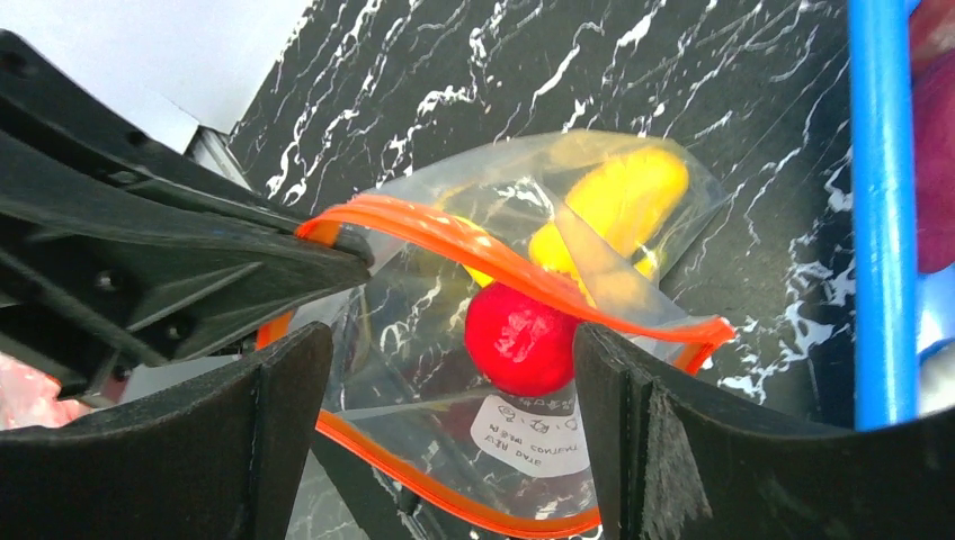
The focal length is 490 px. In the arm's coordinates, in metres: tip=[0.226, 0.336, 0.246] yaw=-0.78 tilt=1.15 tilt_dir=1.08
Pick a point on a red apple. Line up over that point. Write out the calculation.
Red apple: pixel (520, 338)
Where the gripper would land: (633, 351)
Error right in the picture ≈ -0.020 m
Error up in the picture ≈ 0.003 m
Picture right, in the arm's axes = (cos(yaw), sin(yaw)) = (cos(-0.78), sin(-0.78)) = (0.711, -0.703)
Picture up, in the arm's axes = (-sin(yaw), cos(yaw)) = (0.703, 0.711)
Move = error right × picture right + error up × picture up = -0.020 × (0.711, -0.703) + 0.003 × (0.703, 0.711) = (-0.012, 0.016) m
New position = tip + move = (0.226, 0.336) + (-0.012, 0.016) = (0.214, 0.352) m
Length of the move = √((-0.012)² + 0.016²) = 0.02000 m
Lined up already (within 0.02 m)? 0.02000 ≥ 0.02, so no
